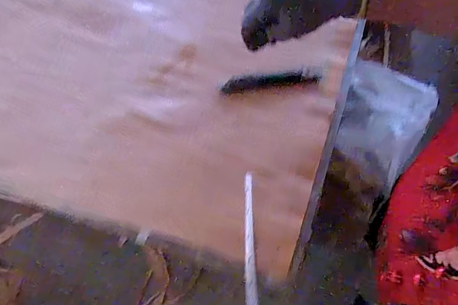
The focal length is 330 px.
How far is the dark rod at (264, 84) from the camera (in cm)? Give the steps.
Edge pixels: (219, 88), (320, 74)
Physical span: about 15.8 cm
Span in the image = sqrt((320 - 219)^2 + (88 - 74)^2) = 102 px
Depth = focal length * physical span / span in the image = 330 * 15.8 / 102 = 51.1 cm
